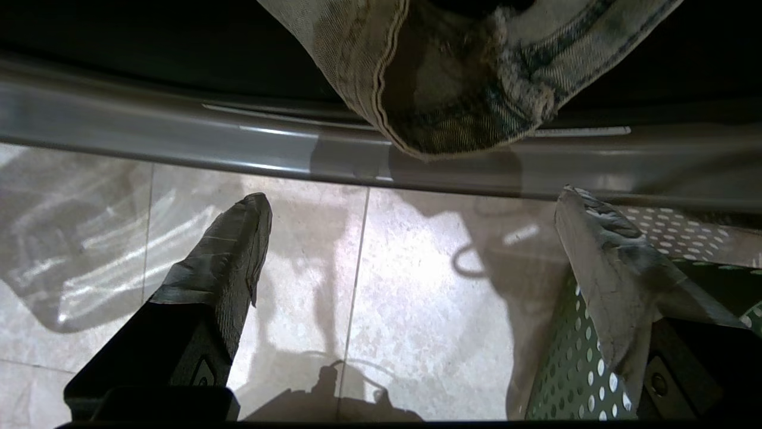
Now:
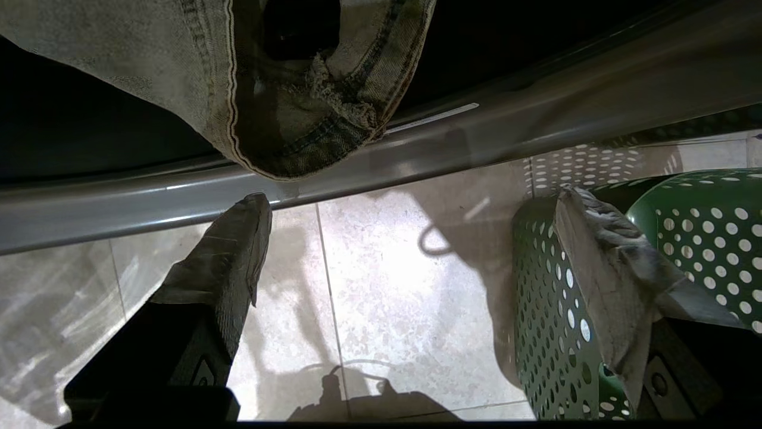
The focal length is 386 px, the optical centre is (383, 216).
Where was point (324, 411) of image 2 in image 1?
[313, 401]
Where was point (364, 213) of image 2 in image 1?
[414, 213]
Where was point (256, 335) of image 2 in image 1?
[268, 304]
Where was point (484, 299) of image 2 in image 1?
[512, 339]
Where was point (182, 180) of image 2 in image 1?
[257, 123]
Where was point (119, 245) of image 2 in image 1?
[161, 174]
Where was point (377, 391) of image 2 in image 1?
[373, 398]
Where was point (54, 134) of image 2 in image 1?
[150, 27]
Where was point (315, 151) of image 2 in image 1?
[455, 130]
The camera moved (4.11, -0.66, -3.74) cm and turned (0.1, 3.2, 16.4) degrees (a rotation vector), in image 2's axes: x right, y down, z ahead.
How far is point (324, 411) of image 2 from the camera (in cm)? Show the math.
Same point in image 1: (313, 401)
Lens distortion: small
Corrected for the turn = (313, 401) rotated by (-0.1, -3.2, -16.4) degrees = (347, 419)
Shift in x = 347 - 324 = 23 px
Pixels from centre = 347 - 383 = -36 px
Depth = (focal length × move right - pixels from centre × move ahead) / shift = (386 × 4.11 - (-36) × (-3.74)) / 23 = (1586.46 - 134.64) / 23 = 1451.82 / 23 = 63.1 cm
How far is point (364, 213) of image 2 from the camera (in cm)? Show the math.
Same point in image 1: (414, 213)
Lens distortion: small
Corrected for the turn = (414, 213) rotated by (-0.1, -3.2, -16.4) degrees = (391, 208)
Shift in x = 391 - 364 = 27 px
Pixels from centre = 391 - 383 = 8 px
Depth = (focal length × move right - pixels from centre × move ahead) / shift = (386 × 4.11 - 8 × (-3.74)) / 27 = (1586.46 - (-29.92)) / 27 = 1616.38 / 27 = 59.9 cm
